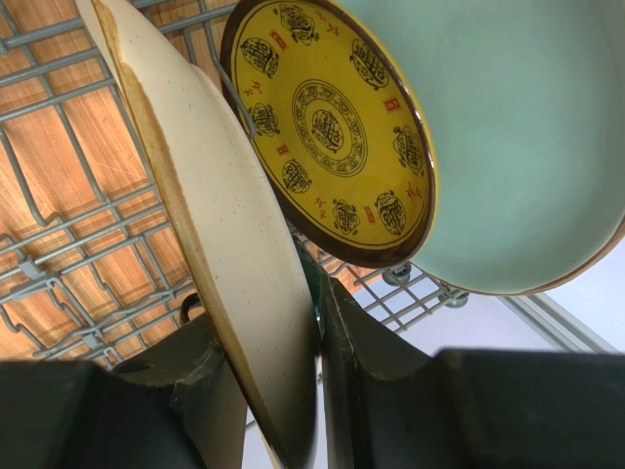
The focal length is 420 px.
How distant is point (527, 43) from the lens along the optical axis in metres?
0.155

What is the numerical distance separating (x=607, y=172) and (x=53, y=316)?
323 millimetres

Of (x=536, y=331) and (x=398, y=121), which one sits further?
(x=536, y=331)

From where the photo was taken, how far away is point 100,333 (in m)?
0.310

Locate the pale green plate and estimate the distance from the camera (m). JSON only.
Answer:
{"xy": [519, 127], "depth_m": 0.173}

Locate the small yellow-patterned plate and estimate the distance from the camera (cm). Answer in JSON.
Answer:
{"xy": [329, 127], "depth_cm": 21.6}

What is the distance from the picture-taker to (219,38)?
0.757 ft

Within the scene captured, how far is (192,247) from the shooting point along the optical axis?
81 mm

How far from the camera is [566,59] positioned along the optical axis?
0.482 ft

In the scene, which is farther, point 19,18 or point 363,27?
point 19,18

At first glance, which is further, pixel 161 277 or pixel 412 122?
pixel 161 277

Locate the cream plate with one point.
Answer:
[236, 244]

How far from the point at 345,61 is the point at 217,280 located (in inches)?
5.13

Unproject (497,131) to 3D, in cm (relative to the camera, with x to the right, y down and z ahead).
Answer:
(7.8, -4.3, 18.1)

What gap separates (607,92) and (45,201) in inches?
10.56

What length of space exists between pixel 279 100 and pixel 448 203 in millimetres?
108

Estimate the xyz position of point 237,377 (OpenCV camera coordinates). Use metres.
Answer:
(-0.016, 0.031, 0.090)

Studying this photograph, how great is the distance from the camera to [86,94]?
0.211 metres

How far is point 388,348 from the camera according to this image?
0.081 meters

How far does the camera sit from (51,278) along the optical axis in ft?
0.845
